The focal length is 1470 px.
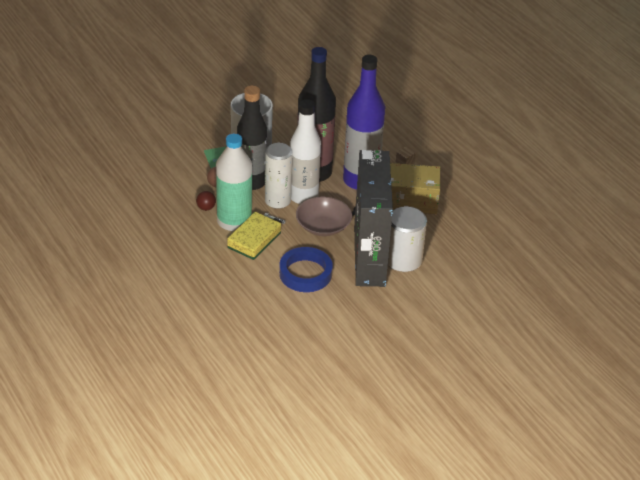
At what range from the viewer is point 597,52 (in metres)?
3.433

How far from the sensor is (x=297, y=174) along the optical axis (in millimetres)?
2946

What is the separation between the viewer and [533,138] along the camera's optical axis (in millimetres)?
3182

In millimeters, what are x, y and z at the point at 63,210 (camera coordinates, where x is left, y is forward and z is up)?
(514, 2953, 59)

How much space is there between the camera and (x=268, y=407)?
258.6 centimetres

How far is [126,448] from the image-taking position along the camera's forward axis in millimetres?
2506

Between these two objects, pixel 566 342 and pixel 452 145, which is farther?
pixel 452 145

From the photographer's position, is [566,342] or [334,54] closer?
[566,342]

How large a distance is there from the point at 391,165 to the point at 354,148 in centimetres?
8.6

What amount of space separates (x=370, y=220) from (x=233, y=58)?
809mm

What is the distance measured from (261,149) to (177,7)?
0.700 metres

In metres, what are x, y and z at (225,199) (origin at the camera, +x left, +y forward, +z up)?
(0.184, 2.875, 0.079)

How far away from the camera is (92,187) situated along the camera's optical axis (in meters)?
3.009

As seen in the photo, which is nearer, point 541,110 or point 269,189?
point 269,189

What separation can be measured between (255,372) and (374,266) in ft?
1.050

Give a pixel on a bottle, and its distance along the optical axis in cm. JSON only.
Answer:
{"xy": [254, 135], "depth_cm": 292.8}

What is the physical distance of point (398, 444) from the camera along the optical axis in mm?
2534

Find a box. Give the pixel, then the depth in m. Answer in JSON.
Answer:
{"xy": [372, 218], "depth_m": 2.705}

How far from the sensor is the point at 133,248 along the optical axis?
2878mm
